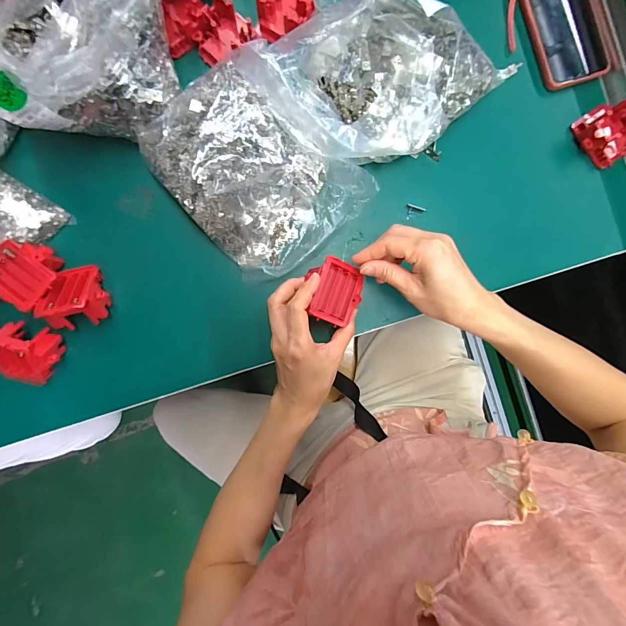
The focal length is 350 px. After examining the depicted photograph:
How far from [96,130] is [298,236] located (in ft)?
0.765

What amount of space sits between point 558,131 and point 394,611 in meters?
0.506

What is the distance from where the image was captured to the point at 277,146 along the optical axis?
14.64 inches

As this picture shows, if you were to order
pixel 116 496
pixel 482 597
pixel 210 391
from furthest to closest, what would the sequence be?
pixel 116 496 > pixel 210 391 > pixel 482 597

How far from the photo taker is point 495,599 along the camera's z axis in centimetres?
19.0

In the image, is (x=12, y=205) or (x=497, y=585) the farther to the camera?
(x=12, y=205)

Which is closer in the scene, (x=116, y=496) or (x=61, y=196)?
(x=61, y=196)

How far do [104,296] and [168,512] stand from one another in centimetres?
108.5

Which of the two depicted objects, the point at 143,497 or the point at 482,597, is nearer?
the point at 482,597

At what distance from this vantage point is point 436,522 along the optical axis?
0.844 ft

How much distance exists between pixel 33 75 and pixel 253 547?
47.4cm

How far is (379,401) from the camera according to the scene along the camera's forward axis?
0.508m

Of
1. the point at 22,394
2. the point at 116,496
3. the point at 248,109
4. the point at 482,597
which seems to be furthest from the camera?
the point at 116,496

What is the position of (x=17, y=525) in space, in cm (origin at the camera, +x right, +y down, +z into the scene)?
(-92.5, 66.5, 113.6)

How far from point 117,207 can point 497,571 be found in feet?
1.529

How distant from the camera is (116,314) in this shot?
1.321ft

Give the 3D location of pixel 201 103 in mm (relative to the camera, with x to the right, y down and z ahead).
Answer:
(-112, -213, 348)

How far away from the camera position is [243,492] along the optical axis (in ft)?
1.239

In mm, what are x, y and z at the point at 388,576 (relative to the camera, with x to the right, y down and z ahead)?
(50, 173, 230)

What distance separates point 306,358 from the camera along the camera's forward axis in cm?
33.4

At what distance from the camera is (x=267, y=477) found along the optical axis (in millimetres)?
376

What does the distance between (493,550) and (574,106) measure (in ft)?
1.588

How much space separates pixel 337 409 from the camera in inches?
21.48
